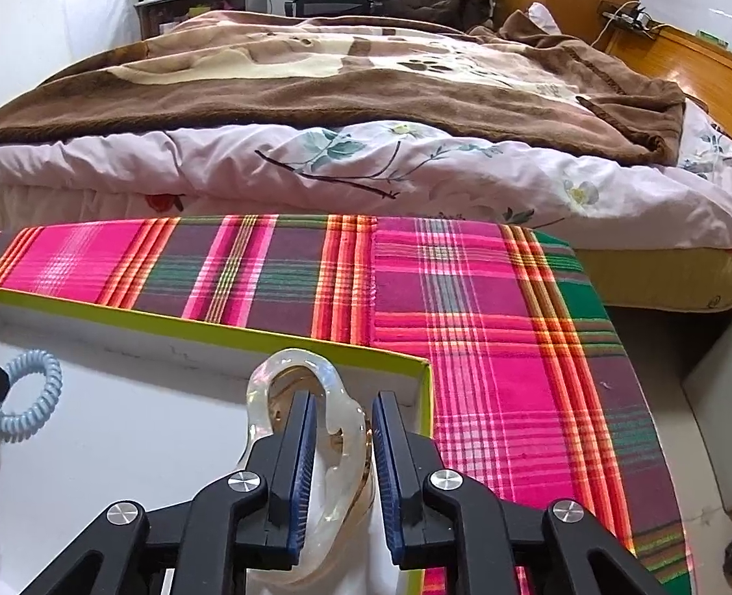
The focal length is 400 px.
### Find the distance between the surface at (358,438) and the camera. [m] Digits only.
0.120

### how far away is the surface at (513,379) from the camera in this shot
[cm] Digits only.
19.6

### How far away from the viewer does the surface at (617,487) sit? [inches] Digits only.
6.0

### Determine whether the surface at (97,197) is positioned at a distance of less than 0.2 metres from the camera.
no

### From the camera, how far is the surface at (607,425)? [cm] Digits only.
17.7

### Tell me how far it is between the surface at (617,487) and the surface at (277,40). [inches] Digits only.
42.8

